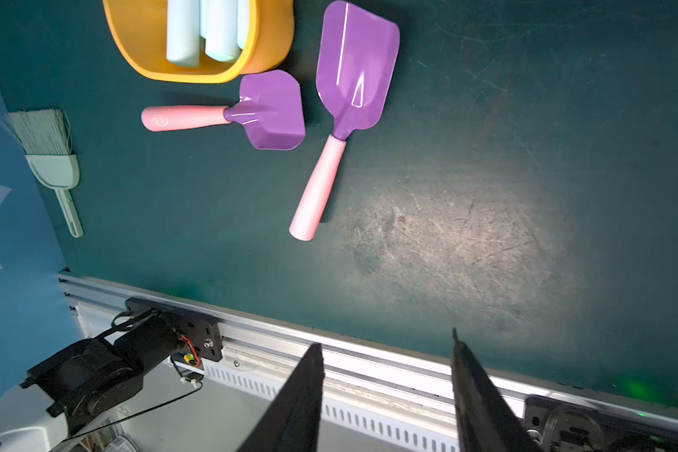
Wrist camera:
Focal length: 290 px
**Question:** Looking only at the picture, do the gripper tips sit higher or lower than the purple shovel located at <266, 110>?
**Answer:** Lower.

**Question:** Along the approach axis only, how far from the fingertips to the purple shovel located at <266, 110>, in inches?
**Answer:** Approx. 9.0 in.

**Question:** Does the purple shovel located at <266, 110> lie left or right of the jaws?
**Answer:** Left.

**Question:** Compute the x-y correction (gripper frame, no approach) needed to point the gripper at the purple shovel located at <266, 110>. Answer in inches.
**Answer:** Left by 4.5 in and up by 1.3 in.

